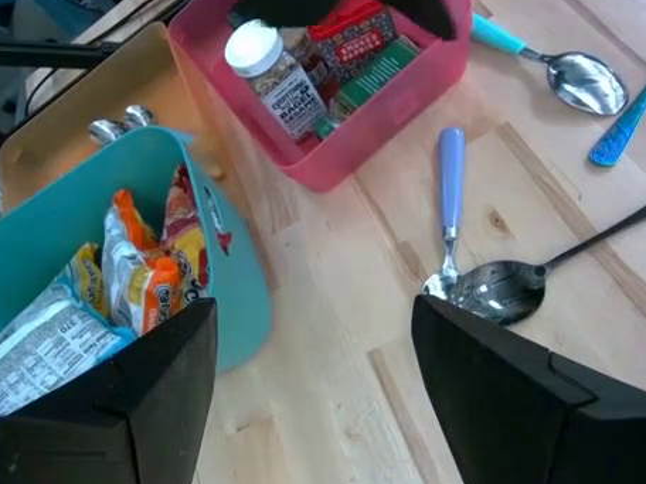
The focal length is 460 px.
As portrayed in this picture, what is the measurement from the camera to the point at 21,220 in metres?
0.38

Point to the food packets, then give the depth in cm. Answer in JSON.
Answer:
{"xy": [135, 282], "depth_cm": 33.1}

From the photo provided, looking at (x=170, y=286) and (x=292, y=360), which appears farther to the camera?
(x=292, y=360)

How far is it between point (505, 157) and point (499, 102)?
1.94 inches

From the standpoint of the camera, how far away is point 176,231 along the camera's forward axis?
34.2 centimetres

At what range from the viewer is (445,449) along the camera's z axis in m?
0.31

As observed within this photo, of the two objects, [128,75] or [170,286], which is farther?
[128,75]

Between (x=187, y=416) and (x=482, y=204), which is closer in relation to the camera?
(x=187, y=416)

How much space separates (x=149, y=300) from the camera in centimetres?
32.8

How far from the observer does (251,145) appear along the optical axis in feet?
1.50

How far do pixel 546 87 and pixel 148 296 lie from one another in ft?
1.11

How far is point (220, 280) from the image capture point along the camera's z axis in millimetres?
291

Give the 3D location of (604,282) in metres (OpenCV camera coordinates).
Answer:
(0.178, 0.026, 0.309)

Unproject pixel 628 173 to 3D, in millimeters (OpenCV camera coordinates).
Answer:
(203, -46, 326)

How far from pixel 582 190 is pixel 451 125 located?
10.9 cm

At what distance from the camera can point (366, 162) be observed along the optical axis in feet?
1.33

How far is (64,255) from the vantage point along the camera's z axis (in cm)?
42.2

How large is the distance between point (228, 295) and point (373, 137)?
0.18 meters
